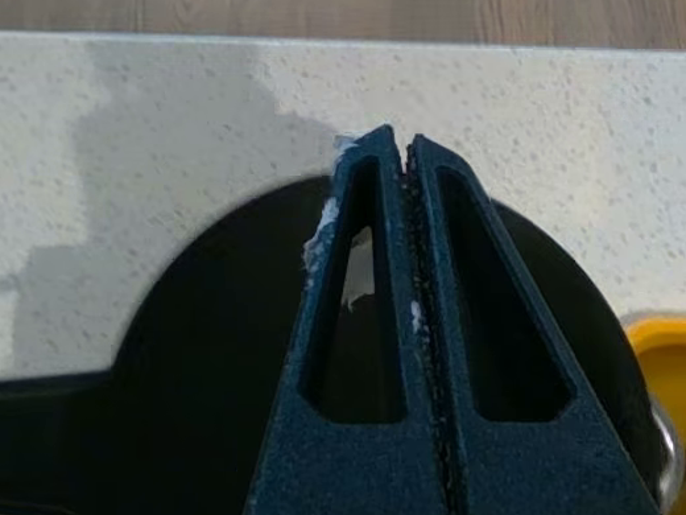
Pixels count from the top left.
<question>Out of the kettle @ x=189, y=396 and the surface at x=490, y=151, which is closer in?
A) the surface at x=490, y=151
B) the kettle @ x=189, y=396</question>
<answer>B</answer>
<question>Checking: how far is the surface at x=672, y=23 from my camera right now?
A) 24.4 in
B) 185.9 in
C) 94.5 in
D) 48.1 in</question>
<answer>D</answer>
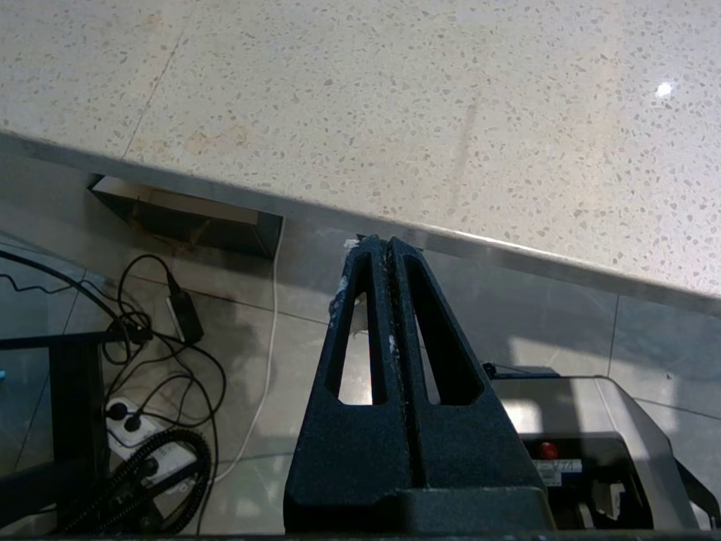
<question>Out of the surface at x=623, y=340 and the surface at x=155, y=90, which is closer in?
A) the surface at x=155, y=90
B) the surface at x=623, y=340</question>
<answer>A</answer>
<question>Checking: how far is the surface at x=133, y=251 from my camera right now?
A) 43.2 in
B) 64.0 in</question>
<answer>A</answer>
